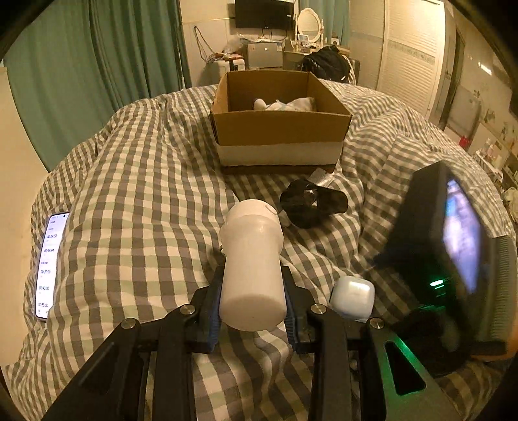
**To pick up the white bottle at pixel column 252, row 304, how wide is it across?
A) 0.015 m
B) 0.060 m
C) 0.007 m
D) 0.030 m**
D)

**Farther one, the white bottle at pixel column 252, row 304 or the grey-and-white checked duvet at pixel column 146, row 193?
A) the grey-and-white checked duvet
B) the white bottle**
A)

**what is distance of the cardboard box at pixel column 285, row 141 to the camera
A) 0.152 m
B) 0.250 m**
B)

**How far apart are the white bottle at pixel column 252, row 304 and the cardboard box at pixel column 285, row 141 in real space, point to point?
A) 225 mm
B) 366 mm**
A)

